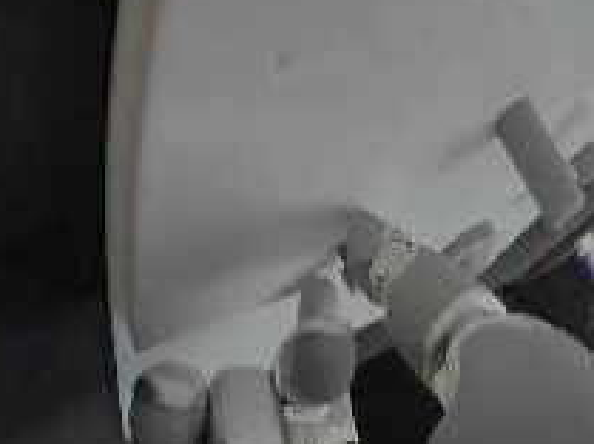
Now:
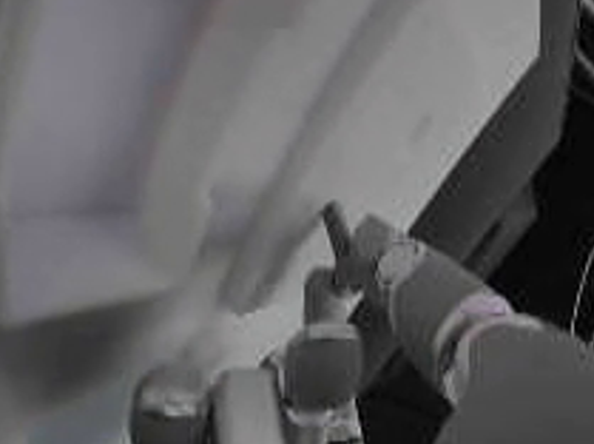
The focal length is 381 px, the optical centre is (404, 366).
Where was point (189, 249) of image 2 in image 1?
out of view
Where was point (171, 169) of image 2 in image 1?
out of view
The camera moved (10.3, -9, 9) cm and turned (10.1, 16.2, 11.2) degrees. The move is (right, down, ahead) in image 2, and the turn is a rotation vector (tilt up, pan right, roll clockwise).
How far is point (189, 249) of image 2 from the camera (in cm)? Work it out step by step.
Match in image 1: out of view, so can't triangulate
Depth: about 9.4 cm
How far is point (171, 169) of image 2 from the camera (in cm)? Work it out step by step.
Match in image 1: out of view, so can't triangulate
Depth: about 7.2 cm
